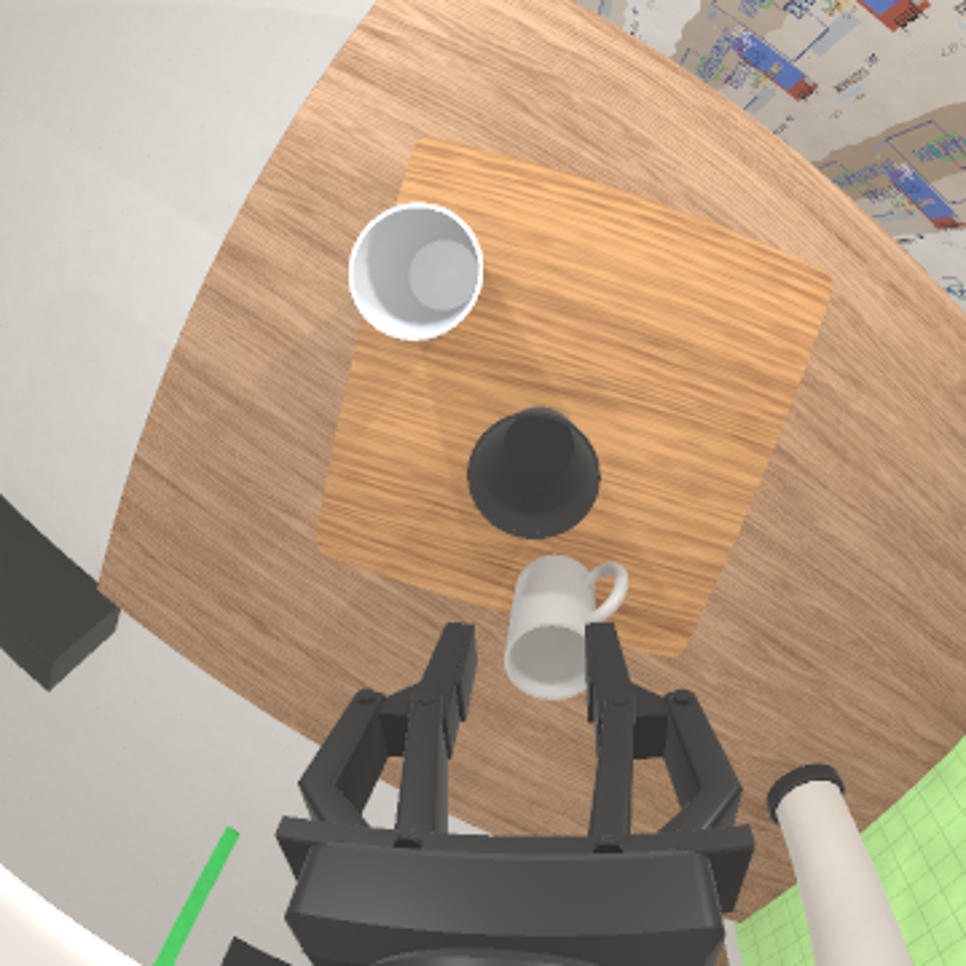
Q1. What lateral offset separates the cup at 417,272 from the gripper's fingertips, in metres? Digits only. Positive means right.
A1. -0.098

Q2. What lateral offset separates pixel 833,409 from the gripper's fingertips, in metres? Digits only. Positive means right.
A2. +0.233

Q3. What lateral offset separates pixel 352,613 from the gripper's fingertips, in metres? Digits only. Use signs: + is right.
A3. -0.178

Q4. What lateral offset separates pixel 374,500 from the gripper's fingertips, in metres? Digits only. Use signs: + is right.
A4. -0.144

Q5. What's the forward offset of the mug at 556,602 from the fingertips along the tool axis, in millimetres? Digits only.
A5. 226

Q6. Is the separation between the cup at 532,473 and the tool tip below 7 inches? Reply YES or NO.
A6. NO

